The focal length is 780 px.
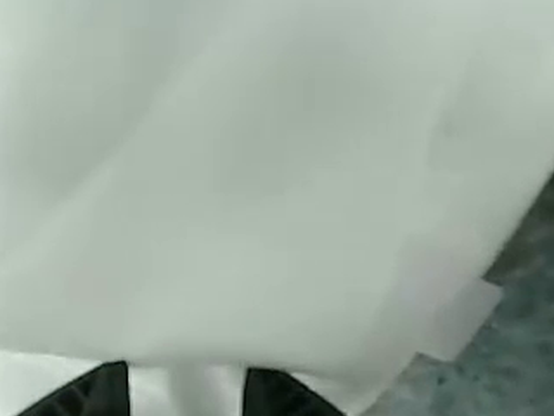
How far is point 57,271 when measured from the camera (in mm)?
143

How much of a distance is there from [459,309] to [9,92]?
3.50 inches

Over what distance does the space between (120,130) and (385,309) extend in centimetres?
5.6

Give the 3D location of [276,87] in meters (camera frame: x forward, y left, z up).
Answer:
(0.133, 0.000, 0.020)

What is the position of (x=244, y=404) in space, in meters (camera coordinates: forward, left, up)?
(0.121, 0.005, -0.031)

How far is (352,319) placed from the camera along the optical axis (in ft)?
0.449

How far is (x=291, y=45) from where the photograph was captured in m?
0.132

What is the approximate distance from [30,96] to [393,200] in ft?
0.218

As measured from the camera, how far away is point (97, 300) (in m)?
0.142

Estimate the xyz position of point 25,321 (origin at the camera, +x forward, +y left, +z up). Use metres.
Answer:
(0.145, 0.048, -0.022)

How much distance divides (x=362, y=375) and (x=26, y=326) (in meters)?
0.064

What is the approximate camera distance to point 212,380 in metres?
0.141

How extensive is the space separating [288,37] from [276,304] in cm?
4.5

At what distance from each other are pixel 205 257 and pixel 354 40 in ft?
0.145

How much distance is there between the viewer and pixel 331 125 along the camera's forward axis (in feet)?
0.437

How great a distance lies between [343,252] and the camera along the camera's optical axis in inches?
5.34

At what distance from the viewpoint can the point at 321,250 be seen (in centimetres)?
13.6

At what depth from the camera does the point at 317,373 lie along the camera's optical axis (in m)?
0.139
